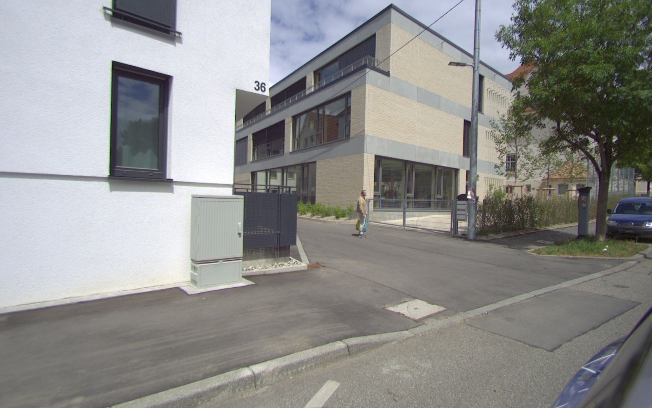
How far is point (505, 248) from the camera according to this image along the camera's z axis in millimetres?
10092

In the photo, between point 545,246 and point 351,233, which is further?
point 351,233

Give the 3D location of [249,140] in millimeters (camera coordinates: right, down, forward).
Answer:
(-6994, -5554, 32866)

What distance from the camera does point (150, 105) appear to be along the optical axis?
5.41m

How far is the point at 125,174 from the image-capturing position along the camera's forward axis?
4.99m

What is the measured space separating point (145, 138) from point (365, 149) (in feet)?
44.7

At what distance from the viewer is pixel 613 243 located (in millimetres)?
10314

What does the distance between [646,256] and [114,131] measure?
12763mm

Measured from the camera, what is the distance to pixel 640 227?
43.3 feet

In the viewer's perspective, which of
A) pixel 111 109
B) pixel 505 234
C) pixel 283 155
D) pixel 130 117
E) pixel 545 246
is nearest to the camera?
pixel 111 109

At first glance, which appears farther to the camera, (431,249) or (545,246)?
(545,246)

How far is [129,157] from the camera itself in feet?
16.8

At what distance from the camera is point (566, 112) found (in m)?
11.0

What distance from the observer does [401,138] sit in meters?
19.7

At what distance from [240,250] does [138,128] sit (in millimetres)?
2493

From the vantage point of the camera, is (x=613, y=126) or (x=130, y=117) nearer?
(x=130, y=117)

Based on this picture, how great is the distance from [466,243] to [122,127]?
985cm

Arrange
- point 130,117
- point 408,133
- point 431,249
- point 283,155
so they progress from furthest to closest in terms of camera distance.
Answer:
point 283,155 → point 408,133 → point 431,249 → point 130,117

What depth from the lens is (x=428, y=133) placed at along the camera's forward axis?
21.5 metres

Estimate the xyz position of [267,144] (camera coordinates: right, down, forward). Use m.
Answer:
(-4.75, -4.72, 29.74)

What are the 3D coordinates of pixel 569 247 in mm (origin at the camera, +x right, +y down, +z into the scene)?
(7245, 1320, 9837)

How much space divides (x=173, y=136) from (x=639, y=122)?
40.2 feet

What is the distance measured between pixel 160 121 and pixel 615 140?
13719mm
